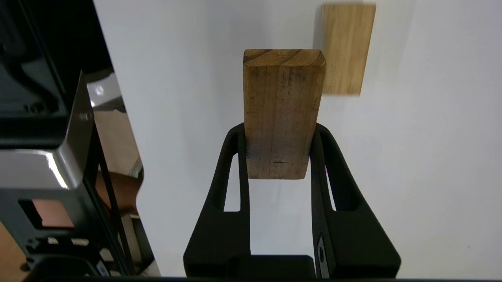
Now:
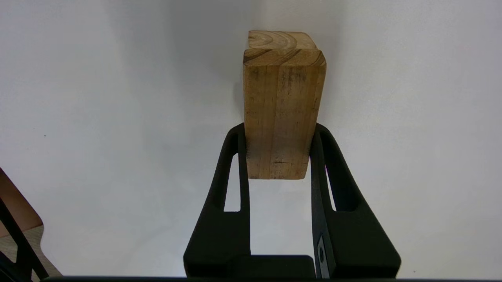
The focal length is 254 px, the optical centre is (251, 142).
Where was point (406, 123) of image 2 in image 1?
[449, 90]
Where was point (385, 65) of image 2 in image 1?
[425, 37]
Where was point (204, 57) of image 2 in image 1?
[280, 36]
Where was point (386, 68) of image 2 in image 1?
[426, 39]
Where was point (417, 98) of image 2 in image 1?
[457, 66]
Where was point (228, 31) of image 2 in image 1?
[299, 15]
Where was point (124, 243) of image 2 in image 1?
[197, 207]
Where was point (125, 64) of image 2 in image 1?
[222, 43]
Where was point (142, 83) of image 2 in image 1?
[233, 58]
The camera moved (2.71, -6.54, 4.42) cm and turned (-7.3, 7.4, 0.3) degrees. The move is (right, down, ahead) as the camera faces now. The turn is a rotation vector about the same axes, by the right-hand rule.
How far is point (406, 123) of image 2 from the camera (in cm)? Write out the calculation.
In image 1: (449, 90)
Lens distortion: small
With the camera's turn undone = (449, 90) rotated by (7.3, -7.4, -0.3) degrees = (406, 60)
Shift in y = 60 - 123 = -63 px
Pixels from centre = 60 - 142 = -82 px
Depth = (focal length * move down - pixels from centre * move ahead) / shift = (254 * (-6.54) - (-82) * 4.42) / (-63) = (-1661.16 - (-362.44)) / (-63) = -1298.72 / (-63) = 20.6 cm
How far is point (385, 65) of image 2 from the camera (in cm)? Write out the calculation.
In image 1: (425, 37)
Lens distortion: small
With the camera's turn undone = (425, 37) rotated by (7.3, -7.4, -0.3) degrees = (389, 6)
Shift in y = 6 - 65 = -59 px
Pixels from centre = 6 - 142 = -136 px
Depth = (focal length * move down - pixels from centre * move ahead) / shift = (254 * (-6.54) - (-136) * 4.42) / (-59) = (-1661.16 - (-601.12)) / (-59) = -1060.04 / (-59) = 18.0 cm
